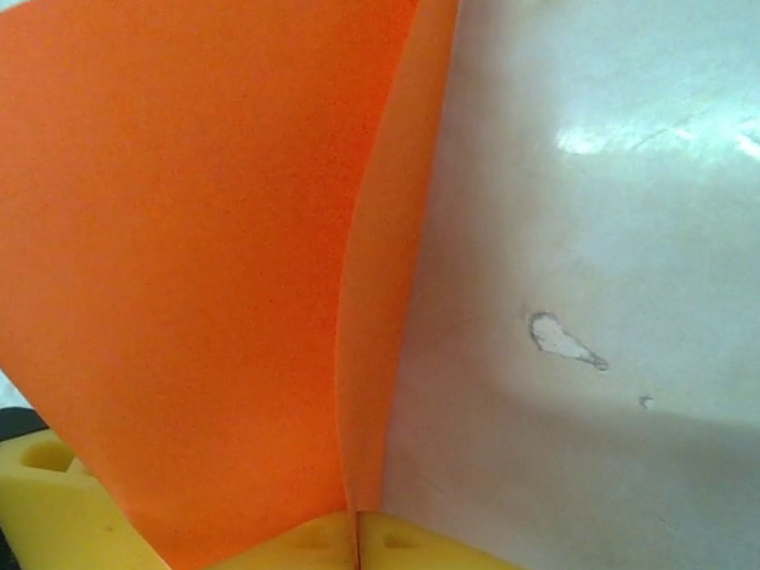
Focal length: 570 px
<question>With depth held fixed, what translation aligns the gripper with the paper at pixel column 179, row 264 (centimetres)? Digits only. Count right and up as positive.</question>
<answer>-3.3, 3.7</answer>
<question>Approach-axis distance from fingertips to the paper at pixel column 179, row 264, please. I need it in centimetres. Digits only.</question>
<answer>3.2</answer>
